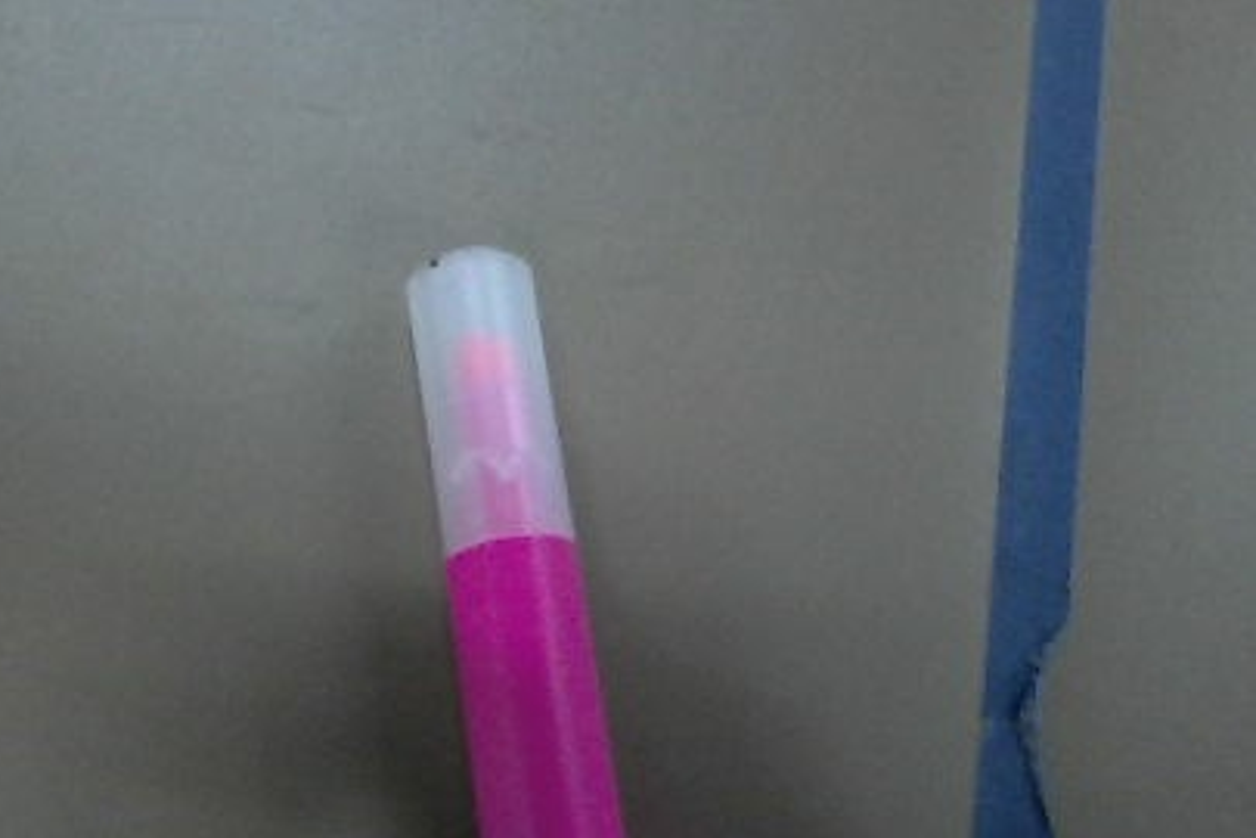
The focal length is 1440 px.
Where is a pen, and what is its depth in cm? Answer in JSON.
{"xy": [534, 709], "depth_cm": 15.9}
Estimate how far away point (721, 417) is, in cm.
18.2
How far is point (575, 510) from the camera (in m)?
0.178
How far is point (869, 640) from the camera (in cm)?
17.5
